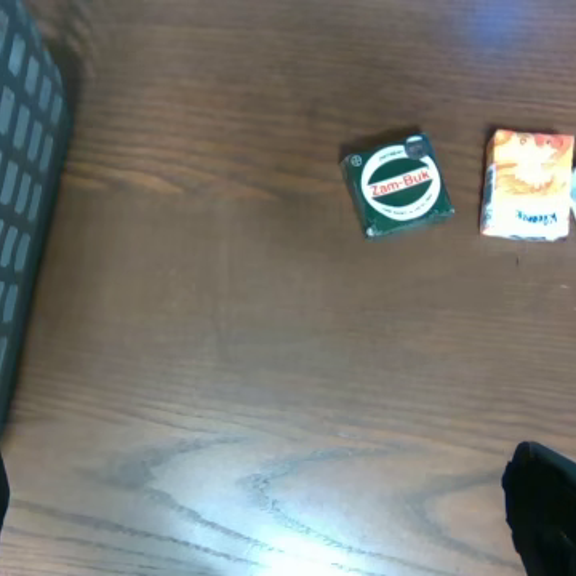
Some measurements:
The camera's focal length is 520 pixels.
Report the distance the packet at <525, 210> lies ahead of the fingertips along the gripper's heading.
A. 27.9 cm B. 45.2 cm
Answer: A
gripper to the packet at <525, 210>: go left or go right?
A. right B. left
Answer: A
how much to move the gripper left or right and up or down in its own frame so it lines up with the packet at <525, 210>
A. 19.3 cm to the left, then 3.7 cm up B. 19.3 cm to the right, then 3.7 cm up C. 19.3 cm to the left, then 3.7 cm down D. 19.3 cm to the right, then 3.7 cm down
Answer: D
